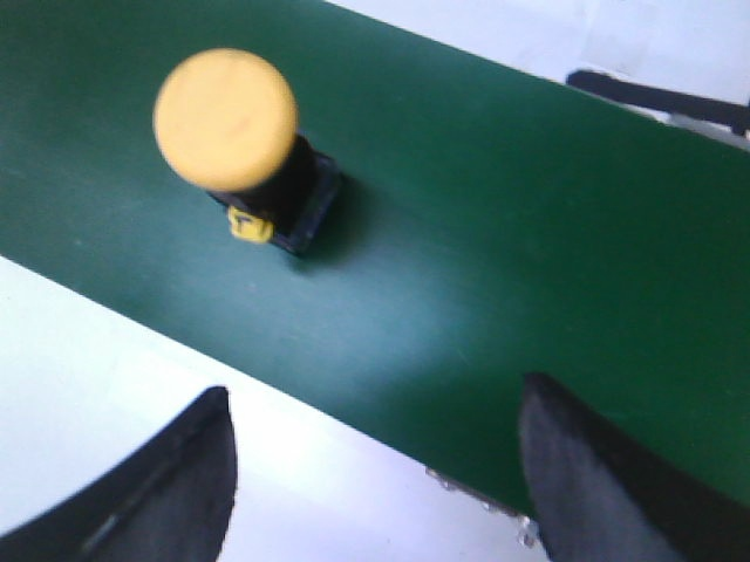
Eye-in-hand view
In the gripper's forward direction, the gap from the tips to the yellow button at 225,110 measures 4.2 centimeters.
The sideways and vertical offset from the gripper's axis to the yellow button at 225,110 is 3.7 centimeters left and 5.8 centimeters up.
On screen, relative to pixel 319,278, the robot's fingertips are lower.
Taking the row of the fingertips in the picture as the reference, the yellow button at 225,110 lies above it.
